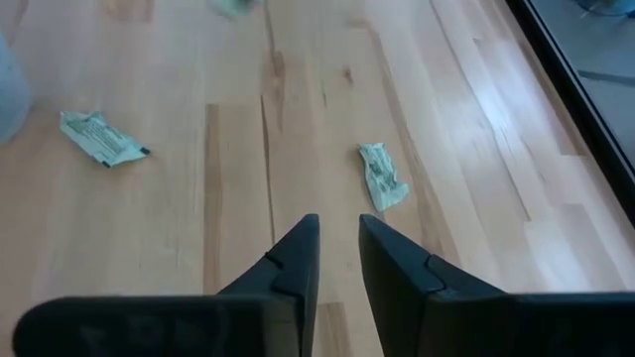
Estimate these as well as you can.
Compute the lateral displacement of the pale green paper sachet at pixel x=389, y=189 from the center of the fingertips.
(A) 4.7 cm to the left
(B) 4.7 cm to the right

B

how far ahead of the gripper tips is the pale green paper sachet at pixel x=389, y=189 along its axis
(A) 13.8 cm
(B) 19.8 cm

A

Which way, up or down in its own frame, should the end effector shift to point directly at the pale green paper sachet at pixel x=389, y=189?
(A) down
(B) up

A

